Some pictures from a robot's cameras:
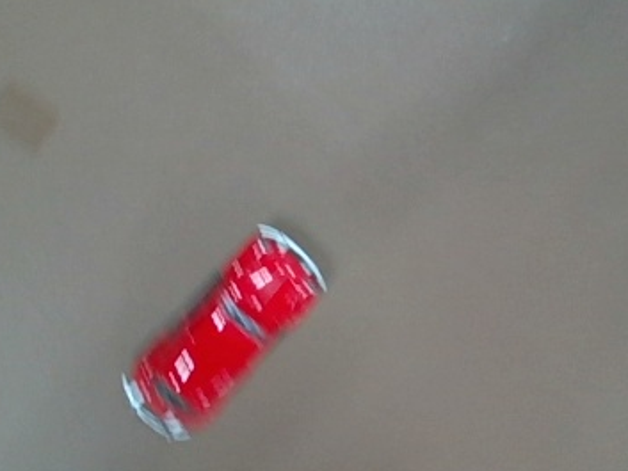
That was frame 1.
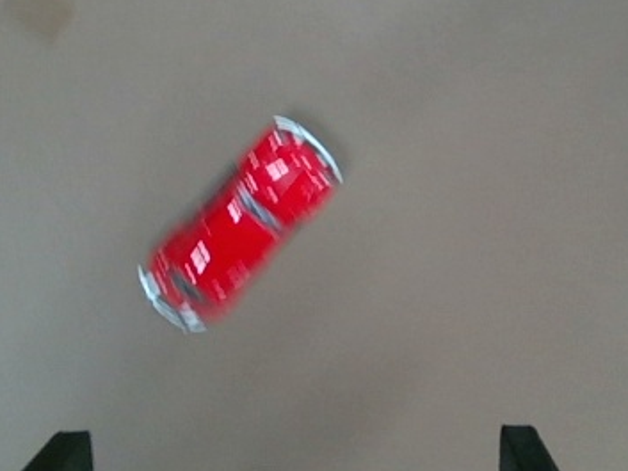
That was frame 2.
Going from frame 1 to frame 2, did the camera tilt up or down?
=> down
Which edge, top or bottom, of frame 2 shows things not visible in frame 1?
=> bottom
